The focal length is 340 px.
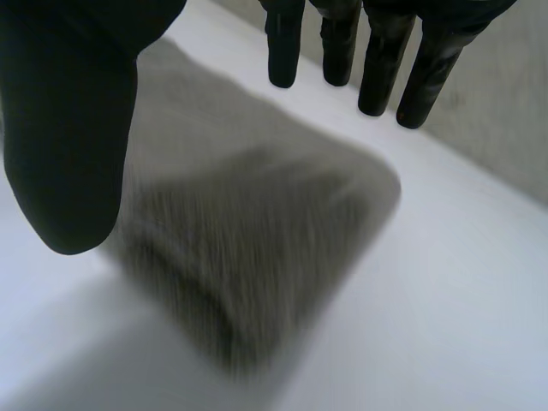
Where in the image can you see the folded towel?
(247, 249)

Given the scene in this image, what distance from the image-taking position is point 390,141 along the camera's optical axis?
1.799ft

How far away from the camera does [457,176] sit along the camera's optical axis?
1.803 ft

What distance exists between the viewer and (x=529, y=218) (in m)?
0.532

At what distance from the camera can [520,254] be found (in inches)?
17.76

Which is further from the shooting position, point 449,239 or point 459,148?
point 459,148

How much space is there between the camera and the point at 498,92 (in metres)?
0.550

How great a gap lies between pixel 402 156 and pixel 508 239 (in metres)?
0.187

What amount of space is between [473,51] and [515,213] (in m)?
0.273

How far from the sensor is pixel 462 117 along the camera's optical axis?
0.588m

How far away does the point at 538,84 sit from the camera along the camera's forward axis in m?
0.521

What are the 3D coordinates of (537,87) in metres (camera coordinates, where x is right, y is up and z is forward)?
(0.417, 0.180, 0.523)

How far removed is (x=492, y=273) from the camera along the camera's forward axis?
15.85 inches

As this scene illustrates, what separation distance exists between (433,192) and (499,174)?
0.634 feet

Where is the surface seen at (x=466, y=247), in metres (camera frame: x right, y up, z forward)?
(0.246, -0.056, 0.423)

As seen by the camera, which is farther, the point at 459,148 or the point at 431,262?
the point at 459,148

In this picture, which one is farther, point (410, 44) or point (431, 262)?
point (410, 44)

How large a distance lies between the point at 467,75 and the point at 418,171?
0.677 feet
